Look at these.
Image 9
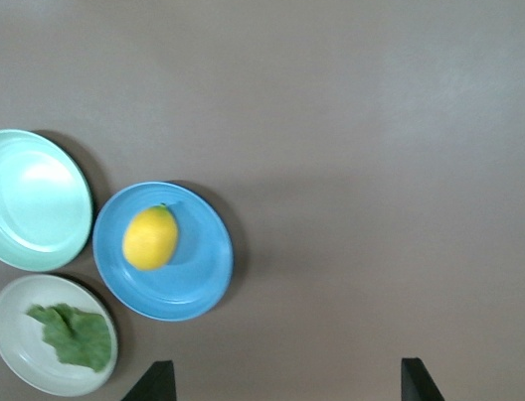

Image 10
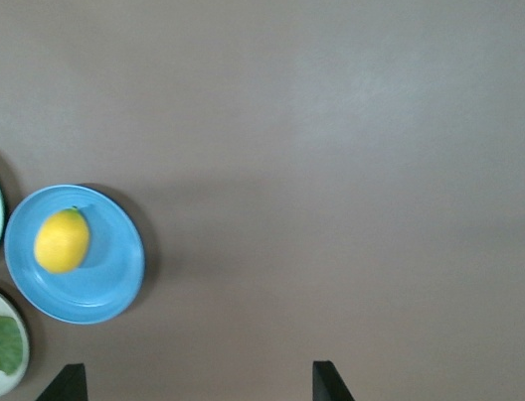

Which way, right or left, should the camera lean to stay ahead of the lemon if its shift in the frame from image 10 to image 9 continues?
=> right
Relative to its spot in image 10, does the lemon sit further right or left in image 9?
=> right
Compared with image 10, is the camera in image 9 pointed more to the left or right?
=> left
